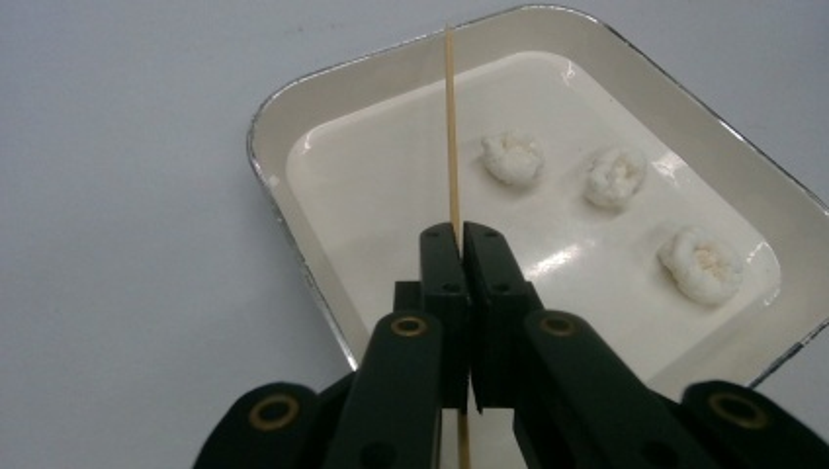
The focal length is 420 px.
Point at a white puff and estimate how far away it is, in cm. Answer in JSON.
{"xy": [702, 264], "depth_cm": 12.7}
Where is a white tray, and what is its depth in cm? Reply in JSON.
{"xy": [556, 81], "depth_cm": 17.8}
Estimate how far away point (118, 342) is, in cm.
11.8
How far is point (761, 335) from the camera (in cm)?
12.3
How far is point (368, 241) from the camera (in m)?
0.136
